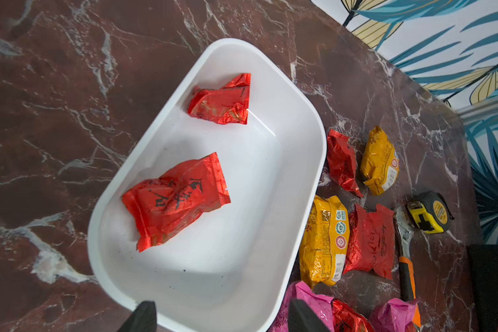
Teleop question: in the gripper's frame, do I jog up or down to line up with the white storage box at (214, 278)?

down

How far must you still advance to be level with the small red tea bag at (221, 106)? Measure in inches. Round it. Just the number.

7

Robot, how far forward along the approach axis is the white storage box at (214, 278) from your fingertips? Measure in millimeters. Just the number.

105

